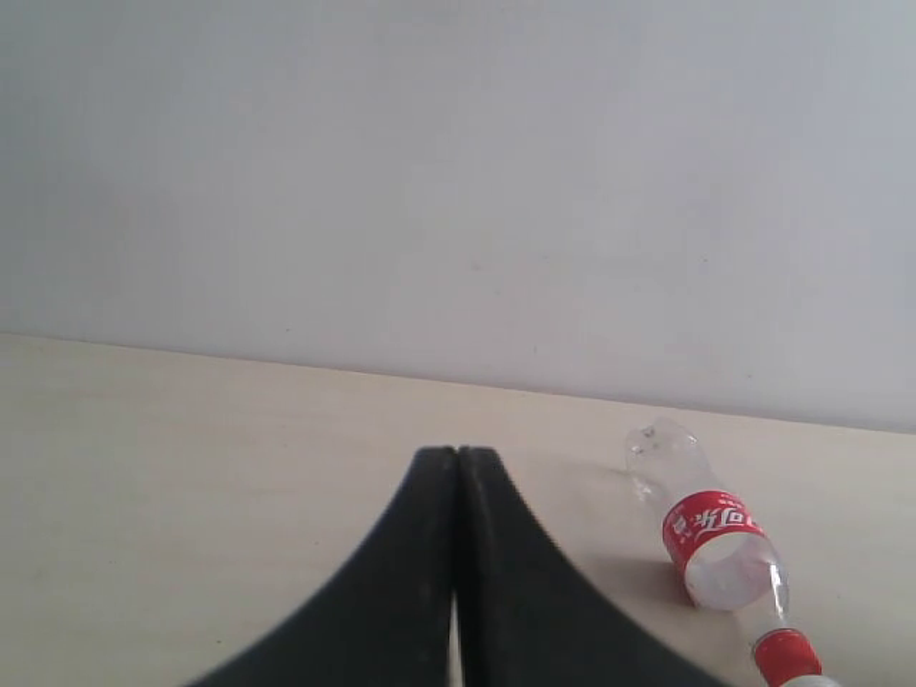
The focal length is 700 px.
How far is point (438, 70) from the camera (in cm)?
59.7
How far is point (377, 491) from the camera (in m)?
0.521
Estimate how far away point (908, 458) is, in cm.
74.8
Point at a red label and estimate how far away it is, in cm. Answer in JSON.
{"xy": [707, 515], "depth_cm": 46.4}
